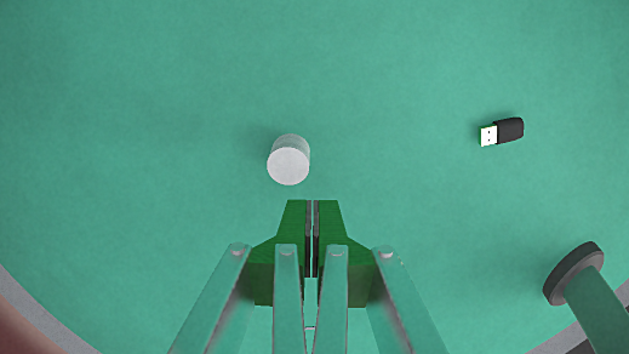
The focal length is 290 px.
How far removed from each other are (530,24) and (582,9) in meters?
0.06

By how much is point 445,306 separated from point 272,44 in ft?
0.89

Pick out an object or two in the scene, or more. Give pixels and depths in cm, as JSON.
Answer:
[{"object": "cylinder", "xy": [289, 159], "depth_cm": 15.1}, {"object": "USB stick", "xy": [501, 131], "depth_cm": 15.2}]

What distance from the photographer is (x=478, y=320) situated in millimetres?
269

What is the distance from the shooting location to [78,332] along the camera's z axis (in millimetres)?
330

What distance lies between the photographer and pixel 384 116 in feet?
0.52

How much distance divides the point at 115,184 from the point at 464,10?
25.9 centimetres

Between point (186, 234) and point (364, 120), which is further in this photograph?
point (186, 234)

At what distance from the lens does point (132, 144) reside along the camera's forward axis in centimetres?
16.7

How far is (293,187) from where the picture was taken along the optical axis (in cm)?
18.2

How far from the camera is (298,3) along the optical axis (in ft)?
0.42

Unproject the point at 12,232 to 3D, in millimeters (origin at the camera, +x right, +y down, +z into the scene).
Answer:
(-383, 72, 220)

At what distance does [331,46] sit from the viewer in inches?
5.55

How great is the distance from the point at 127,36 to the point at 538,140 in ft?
0.92

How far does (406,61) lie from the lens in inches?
5.66

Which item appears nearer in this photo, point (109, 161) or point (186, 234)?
point (109, 161)

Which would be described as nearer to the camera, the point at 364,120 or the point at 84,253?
the point at 364,120

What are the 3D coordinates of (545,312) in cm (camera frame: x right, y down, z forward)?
(32.1, 18.7, 28.1)
